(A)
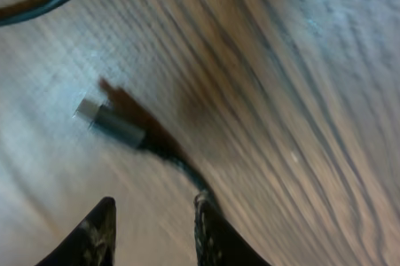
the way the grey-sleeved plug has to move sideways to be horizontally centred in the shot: right.
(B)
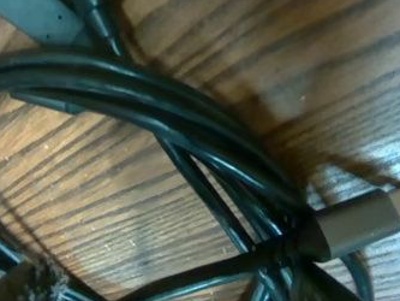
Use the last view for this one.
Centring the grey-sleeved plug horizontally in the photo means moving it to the left.
